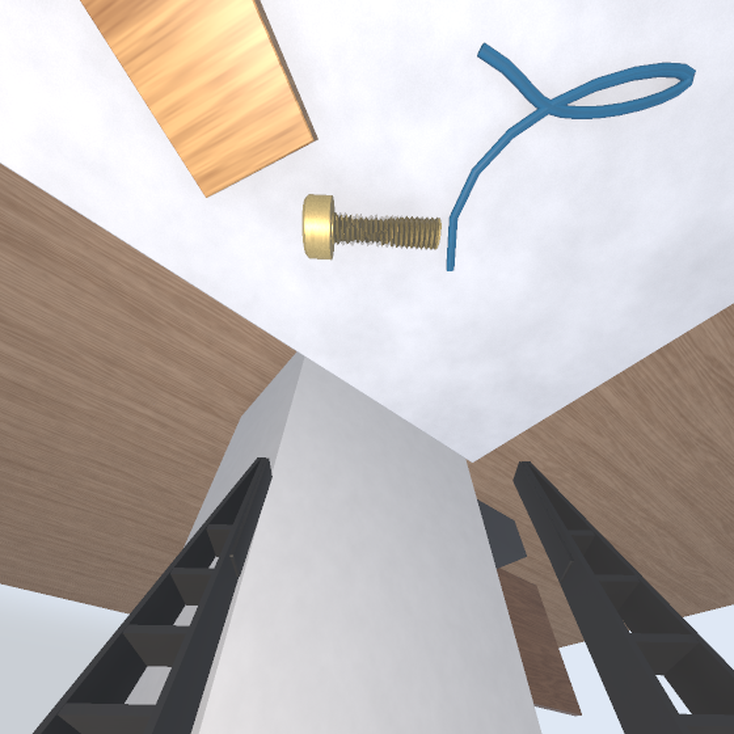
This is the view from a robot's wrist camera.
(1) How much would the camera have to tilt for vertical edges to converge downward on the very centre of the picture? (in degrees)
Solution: 37
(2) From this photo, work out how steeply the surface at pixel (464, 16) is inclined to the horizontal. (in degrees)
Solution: 0
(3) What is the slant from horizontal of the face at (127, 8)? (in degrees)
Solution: 0
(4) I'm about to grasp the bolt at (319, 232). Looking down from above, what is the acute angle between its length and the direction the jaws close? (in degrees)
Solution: 2
